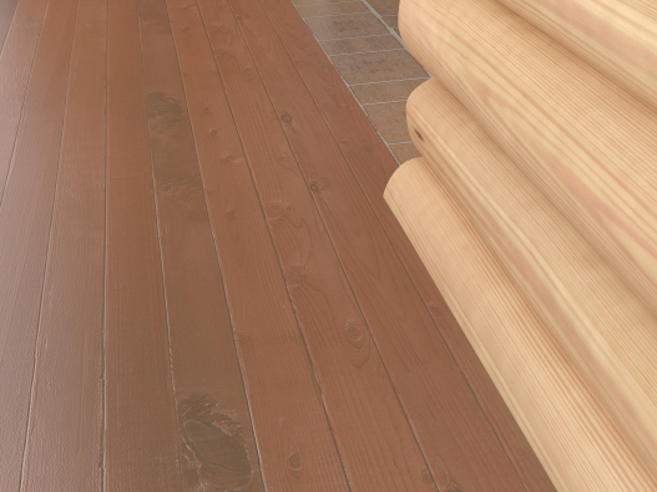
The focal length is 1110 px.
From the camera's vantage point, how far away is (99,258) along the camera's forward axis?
12.1ft

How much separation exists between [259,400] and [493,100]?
98cm

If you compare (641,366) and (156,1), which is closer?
(641,366)

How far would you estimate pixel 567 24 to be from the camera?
93.0 inches

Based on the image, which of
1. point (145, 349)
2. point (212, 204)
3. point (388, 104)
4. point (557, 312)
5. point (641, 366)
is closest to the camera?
point (641, 366)

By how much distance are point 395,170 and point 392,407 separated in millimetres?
1594

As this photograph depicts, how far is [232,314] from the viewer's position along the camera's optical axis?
3.33m

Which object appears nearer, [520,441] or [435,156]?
[520,441]

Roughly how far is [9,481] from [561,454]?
50.8 inches

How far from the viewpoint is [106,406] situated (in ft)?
9.56

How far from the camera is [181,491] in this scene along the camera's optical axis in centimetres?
259

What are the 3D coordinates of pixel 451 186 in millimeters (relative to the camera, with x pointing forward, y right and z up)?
(3469, 386, 189)

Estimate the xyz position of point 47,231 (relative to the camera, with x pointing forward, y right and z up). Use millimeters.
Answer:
(3910, -997, 54)

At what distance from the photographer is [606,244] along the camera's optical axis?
87.1 inches

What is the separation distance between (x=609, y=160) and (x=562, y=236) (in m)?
0.52

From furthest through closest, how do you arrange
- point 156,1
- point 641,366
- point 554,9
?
point 156,1
point 554,9
point 641,366

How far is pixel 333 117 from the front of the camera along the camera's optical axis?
4.86m

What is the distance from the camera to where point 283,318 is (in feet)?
10.8

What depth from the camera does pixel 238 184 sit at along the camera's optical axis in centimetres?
422

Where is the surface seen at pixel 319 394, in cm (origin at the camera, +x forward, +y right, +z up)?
(293, -2, -39)

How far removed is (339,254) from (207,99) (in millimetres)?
1786

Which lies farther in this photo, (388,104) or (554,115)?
(388,104)

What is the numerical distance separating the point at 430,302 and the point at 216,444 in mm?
890
